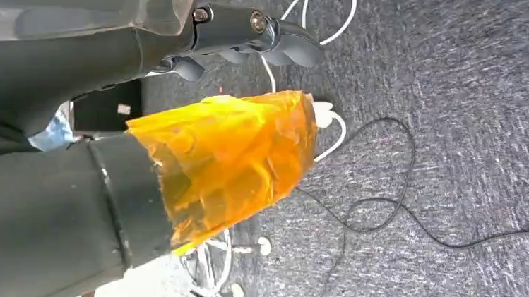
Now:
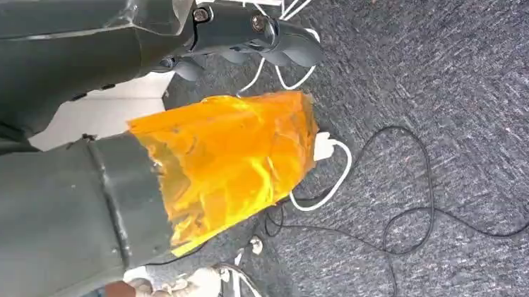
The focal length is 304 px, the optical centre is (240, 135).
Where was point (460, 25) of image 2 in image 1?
[504, 39]
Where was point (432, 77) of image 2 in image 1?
[451, 85]
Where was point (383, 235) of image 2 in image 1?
[347, 211]
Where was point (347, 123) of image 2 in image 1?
[353, 100]
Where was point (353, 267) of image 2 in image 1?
[313, 227]
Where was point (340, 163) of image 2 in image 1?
[333, 136]
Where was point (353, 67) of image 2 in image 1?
[379, 46]
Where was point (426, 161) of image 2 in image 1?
[411, 161]
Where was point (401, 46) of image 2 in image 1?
[435, 42]
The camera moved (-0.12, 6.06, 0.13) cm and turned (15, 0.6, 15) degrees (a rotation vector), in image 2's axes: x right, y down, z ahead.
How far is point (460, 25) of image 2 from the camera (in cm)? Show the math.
Match in image 1: (504, 39)
Lens distortion: small
Without the rotation = (504, 39) rotated by (-15, -0.6, -15) degrees = (459, 63)
Parallax in y = 63 - 25 = 38 px
Pixels from centre = 63 - 135 = -72 px
Depth = (focal length × move down - pixels from centre × move ahead) / parallax = (304 × 6.06 - (-72) × 0.13) / 38 = (1842.24 - (-9.36)) / 38 = 1851.6 / 38 = 48.7 cm
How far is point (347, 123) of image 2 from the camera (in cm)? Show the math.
Match in image 1: (353, 100)
Lens distortion: small
Without the rotation = (353, 100) rotated by (-15, -0.6, -15) degrees = (346, 152)
Parallax in y = 152 - 123 = 29 px
Pixels from centre = 152 - 135 = 17 px
Depth = (focal length × move down - pixels from centre × move ahead) / parallax = (304 × 6.06 - 17 × 0.13) / 29 = (1842.24 - 2.21) / 29 = 1840.03 / 29 = 63.4 cm
